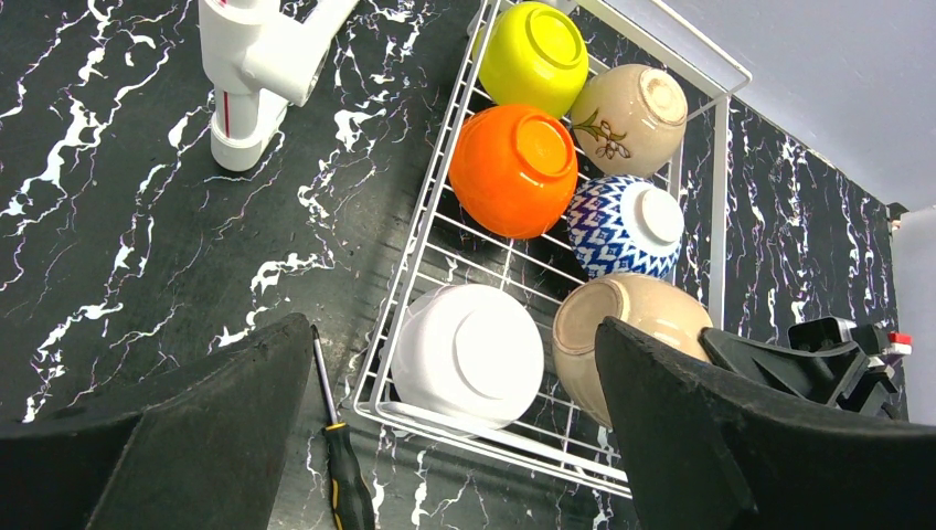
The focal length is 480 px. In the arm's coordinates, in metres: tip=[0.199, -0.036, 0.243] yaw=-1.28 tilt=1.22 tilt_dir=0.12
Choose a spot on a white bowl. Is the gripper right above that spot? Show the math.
White bowl: at (466, 363)
Going straight down, the gripper lands at: (321, 380)
Offset right in the picture ≈ 0.071 m
Offset up in the picture ≈ 0.006 m
Picture right, in the arm's axes = (cos(yaw), sin(yaw)) = (cos(-1.28), sin(-1.28)) = (0.287, -0.958)
Picture up, in the arm's axes = (-sin(yaw), cos(yaw)) = (0.958, 0.287)
Move = offset right × picture right + offset up × picture up = 0.071 × (0.287, -0.958) + 0.006 × (0.958, 0.287) = (0.026, -0.066) m
Target = tip + move = (0.199, -0.036) + (0.026, -0.066) = (0.225, -0.102) m
Distance to move = √(0.026² + (-0.066)²) = 0.071 m
Lined up (within 0.02 m)? 0.071 ≥ 0.02, so no
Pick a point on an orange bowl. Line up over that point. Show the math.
Orange bowl: at (514, 165)
Going straight down, the gripper lands at: (321, 380)
Offset right in the picture ≈ 0.110 m
Offset up in the picture ≈ 0.153 m
Picture right, in the arm's axes = (cos(yaw), sin(yaw)) = (cos(-1.28), sin(-1.28)) = (0.287, -0.958)
Picture up, in the arm's axes = (-sin(yaw), cos(yaw)) = (0.958, 0.287)
Move = offset right × picture right + offset up × picture up = 0.110 × (0.287, -0.958) + 0.153 × (0.958, 0.287) = (0.178, -0.061) m
Target = tip + move = (0.199, -0.036) + (0.178, -0.061) = (0.377, -0.097) m
Distance to move = √(0.178² + (-0.061)²) = 0.188 m
Lined up to begin with (within 0.02 m)? 0.188 ≥ 0.02, so no
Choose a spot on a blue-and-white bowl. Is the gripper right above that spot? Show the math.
Blue-and-white bowl: at (625, 214)
Going straight down, the gripper lands at: (321, 380)
Offset right in the picture ≈ 0.222 m
Offset up in the picture ≈ 0.137 m
Picture right, in the arm's axes = (cos(yaw), sin(yaw)) = (cos(-1.28), sin(-1.28)) = (0.287, -0.958)
Picture up, in the arm's axes = (-sin(yaw), cos(yaw)) = (0.958, 0.287)
Move = offset right × picture right + offset up × picture up = 0.222 × (0.287, -0.958) + 0.137 × (0.958, 0.287) = (0.195, -0.173) m
Target = tip + move = (0.199, -0.036) + (0.195, -0.173) = (0.394, -0.209) m
Distance to move = √(0.195² + (-0.173)²) = 0.261 m
Lined up (within 0.02 m)? 0.261 ≥ 0.02, so no
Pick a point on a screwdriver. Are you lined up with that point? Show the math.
Screwdriver: at (352, 508)
Going straight down, the gripper lands at: (321, 380)
Offset right in the picture ≈ 0.024 m
Offset up in the picture ≈ -0.083 m
Picture right, in the arm's axes = (cos(yaw), sin(yaw)) = (cos(-1.28), sin(-1.28)) = (0.287, -0.958)
Picture up, in the arm's axes = (-sin(yaw), cos(yaw)) = (0.958, 0.287)
Move = offset right × picture right + offset up × picture up = 0.024 × (0.287, -0.958) + (-0.083) × (0.958, 0.287) = (-0.073, -0.047) m
Target = tip + move = (0.199, -0.036) + (-0.073, -0.047) = (0.126, -0.083) m
Distance to move = √((-0.073)² + (-0.047)²) = 0.087 m
Lined up (within 0.02 m)? 0.087 ≥ 0.02, so no
